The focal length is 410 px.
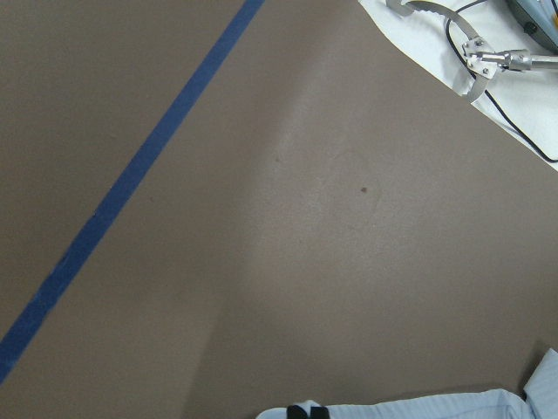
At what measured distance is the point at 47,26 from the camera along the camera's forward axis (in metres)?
0.212

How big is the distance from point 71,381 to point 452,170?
0.871 feet

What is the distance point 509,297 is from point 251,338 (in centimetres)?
18.9

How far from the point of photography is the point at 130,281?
19.7cm

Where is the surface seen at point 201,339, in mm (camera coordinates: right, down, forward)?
(-39, 64, 203)

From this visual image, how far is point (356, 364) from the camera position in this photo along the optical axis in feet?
0.752

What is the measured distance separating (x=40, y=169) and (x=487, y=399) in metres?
0.289

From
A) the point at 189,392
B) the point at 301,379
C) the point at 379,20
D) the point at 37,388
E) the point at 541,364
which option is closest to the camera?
the point at 37,388

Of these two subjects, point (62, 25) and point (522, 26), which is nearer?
point (62, 25)

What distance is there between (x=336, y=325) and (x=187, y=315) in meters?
0.084

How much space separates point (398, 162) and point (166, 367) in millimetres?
190

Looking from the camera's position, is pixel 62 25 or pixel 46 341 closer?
pixel 46 341

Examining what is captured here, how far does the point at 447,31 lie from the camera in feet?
1.571

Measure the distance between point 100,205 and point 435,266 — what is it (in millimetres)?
205

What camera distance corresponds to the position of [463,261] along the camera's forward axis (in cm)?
27.5

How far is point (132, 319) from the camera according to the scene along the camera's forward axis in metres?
0.194

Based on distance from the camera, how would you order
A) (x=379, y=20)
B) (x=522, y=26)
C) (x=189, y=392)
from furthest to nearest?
(x=522, y=26) → (x=379, y=20) → (x=189, y=392)

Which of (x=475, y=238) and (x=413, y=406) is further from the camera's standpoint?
(x=475, y=238)

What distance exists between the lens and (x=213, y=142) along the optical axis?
0.754 ft

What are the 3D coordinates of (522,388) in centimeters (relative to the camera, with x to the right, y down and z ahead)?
(16.2, 11.7, 26.8)

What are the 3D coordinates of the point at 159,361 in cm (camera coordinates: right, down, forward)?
(-5.7, 7.1, 19.3)

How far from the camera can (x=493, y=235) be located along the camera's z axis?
29.0cm

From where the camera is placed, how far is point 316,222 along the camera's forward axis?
242 mm
